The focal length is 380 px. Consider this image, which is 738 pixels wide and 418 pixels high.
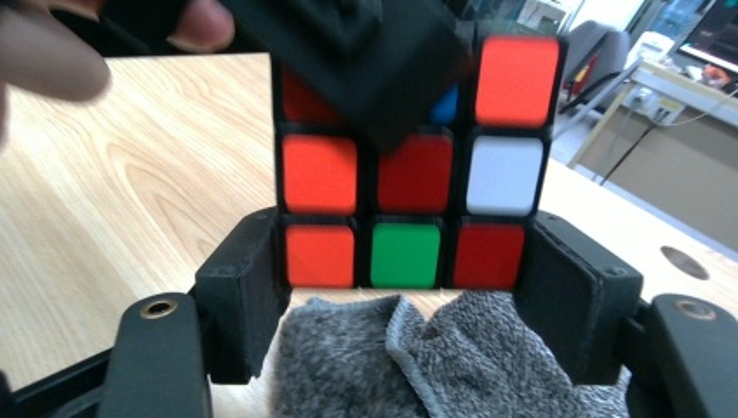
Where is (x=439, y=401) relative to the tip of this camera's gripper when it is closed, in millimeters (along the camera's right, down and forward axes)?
(16, 61, 20)

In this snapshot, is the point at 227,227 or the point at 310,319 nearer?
the point at 310,319

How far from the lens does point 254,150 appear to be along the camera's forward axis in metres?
0.33

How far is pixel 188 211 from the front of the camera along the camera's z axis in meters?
0.25

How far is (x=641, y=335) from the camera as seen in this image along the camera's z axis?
0.208ft

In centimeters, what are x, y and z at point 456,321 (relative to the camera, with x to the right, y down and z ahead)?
(3.4, 4.3, 14.4)

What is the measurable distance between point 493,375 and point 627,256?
32.3cm

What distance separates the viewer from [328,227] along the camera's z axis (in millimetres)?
82

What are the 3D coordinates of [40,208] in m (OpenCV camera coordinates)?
(-0.189, 0.000, 0.217)

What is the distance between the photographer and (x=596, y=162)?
4.780 ft

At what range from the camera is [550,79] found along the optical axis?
2.91 inches

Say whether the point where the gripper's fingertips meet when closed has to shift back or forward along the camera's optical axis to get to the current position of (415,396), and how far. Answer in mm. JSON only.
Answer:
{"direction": "forward", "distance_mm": 23}

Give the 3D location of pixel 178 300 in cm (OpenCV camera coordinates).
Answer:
(-3.2, 1.6, 6.4)

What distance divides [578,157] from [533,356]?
1586 mm

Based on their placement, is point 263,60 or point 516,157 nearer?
point 516,157

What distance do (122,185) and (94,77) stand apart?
0.554 ft

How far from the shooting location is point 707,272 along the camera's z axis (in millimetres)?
406

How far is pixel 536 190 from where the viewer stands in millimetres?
82

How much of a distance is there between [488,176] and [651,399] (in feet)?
0.15

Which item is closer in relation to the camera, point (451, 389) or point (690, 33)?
point (451, 389)

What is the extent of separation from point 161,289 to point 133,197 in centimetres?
8.0

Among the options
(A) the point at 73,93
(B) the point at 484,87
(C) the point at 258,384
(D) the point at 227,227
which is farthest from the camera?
(D) the point at 227,227

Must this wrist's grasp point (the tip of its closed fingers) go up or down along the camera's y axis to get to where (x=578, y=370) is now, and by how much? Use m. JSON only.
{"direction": "down", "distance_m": 0.024}

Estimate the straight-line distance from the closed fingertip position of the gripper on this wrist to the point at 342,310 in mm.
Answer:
91

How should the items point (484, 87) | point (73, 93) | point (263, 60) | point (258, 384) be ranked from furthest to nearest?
point (263, 60), point (258, 384), point (73, 93), point (484, 87)

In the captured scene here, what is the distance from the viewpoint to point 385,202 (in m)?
0.08

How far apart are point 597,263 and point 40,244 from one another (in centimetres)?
25.2
